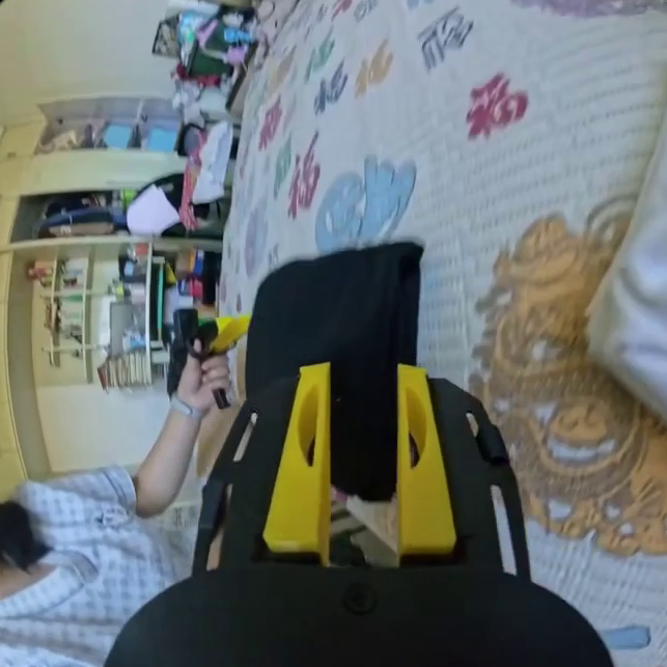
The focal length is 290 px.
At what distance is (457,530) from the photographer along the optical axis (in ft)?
0.174

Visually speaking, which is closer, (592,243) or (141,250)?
(592,243)

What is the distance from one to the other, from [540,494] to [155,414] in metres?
3.163

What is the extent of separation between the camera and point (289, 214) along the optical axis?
1.417ft

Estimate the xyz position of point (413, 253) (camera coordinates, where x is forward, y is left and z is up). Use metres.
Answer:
(0.191, -0.053, 0.055)

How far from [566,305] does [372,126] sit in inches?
9.75

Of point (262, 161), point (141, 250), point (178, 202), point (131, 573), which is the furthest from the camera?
point (141, 250)

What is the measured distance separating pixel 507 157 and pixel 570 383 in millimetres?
130

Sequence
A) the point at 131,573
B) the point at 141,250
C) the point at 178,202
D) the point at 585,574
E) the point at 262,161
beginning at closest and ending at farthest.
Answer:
1. the point at 585,574
2. the point at 131,573
3. the point at 262,161
4. the point at 178,202
5. the point at 141,250

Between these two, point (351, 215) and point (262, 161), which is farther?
point (262, 161)

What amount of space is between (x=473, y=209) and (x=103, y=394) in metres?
3.233

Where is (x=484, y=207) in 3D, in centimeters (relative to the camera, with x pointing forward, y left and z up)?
(15.1, -8.7, 7.7)

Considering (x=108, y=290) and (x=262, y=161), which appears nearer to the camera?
(x=262, y=161)

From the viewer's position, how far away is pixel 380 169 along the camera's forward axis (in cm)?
24.1

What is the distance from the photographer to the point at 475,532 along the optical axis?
0.169 ft

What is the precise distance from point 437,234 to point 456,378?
96 mm

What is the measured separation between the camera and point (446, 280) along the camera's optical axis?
7.01 inches

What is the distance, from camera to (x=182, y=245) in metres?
2.320

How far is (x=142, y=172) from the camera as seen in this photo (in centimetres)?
207.3

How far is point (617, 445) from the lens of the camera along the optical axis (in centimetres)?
8.3

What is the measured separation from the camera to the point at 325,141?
1.104 feet

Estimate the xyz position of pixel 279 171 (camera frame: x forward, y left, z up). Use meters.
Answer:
(0.498, 0.102, 0.299)

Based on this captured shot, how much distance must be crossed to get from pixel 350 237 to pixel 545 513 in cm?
27.0
